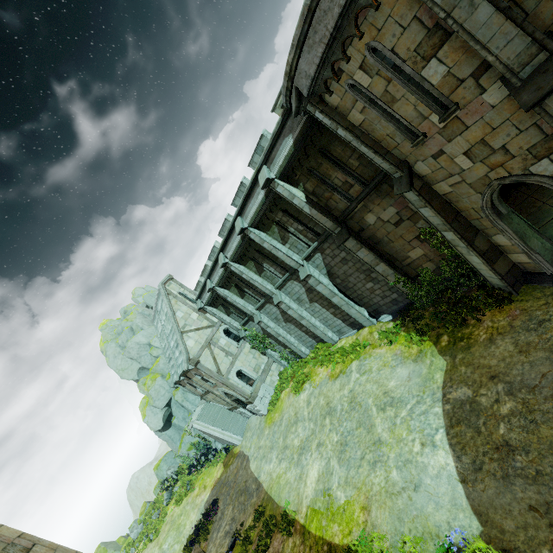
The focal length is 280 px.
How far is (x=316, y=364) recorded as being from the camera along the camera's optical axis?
1895 cm

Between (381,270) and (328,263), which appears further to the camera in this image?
(328,263)

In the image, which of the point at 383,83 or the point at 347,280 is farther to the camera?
the point at 347,280

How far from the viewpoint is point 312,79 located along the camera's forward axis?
25.3 ft

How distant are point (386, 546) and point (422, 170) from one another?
1111 cm

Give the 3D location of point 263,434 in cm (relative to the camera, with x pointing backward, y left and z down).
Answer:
(-2084, 94, 1189)

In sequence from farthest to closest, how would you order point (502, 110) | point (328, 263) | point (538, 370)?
point (328, 263)
point (538, 370)
point (502, 110)

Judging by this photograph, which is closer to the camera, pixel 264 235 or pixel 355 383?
pixel 355 383

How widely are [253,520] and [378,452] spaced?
963 centimetres

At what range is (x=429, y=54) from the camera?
6.12 m

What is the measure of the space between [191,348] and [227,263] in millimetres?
8719

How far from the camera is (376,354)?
1420 centimetres

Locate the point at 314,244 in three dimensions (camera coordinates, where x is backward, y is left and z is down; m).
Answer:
(-14.66, -2.04, -1.67)

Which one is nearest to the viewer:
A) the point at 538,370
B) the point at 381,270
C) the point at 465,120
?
the point at 465,120

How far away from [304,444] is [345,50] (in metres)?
17.0

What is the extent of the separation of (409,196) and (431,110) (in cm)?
300

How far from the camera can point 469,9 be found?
5223 mm

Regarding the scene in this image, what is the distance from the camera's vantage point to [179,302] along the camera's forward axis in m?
24.0

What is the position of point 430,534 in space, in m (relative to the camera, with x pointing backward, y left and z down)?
(-7.28, -4.06, 6.79)

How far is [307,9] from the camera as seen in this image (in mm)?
6184

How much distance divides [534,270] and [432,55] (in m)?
7.47

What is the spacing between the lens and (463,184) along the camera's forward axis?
803cm

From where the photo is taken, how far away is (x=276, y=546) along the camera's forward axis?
40.3 ft
